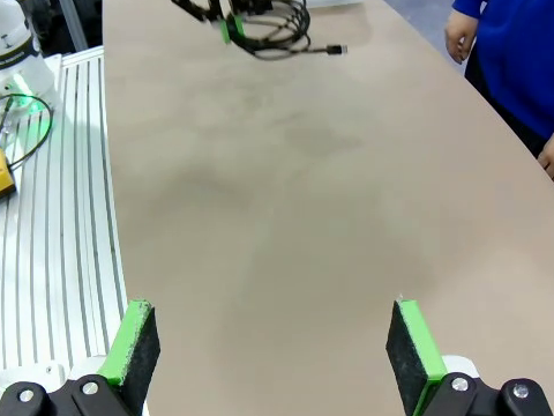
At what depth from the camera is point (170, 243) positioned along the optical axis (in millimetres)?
470

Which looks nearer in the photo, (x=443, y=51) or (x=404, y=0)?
(x=443, y=51)

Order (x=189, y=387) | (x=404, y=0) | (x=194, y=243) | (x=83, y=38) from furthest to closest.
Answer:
(x=404, y=0) → (x=83, y=38) → (x=194, y=243) → (x=189, y=387)

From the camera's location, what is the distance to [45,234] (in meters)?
0.648

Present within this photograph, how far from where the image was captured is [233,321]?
0.415 metres

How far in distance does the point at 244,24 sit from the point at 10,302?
655 mm

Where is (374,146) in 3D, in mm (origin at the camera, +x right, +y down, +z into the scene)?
(135, -85, 558)

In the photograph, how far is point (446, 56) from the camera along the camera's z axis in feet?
7.391

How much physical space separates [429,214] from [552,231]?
0.184 metres

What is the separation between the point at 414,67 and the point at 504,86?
0.235 meters

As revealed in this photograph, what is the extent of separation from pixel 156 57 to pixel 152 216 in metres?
0.353

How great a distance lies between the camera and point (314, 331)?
1.342 feet

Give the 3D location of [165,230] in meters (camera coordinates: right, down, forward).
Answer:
(-0.132, 0.027, 0.479)

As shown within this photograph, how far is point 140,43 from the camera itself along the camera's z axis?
28.51 inches

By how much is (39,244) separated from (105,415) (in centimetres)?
67.0

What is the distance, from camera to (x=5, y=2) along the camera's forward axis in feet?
2.191

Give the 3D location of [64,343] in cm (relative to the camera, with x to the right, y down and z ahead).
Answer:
(-31.2, 20.1, 53.4)

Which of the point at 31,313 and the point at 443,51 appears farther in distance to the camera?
the point at 443,51

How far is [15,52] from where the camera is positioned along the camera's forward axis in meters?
0.753

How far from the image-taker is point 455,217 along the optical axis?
1.602ft

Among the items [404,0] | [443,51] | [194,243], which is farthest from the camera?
[404,0]

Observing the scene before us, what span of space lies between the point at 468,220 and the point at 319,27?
0.470 m

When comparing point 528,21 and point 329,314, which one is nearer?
point 329,314
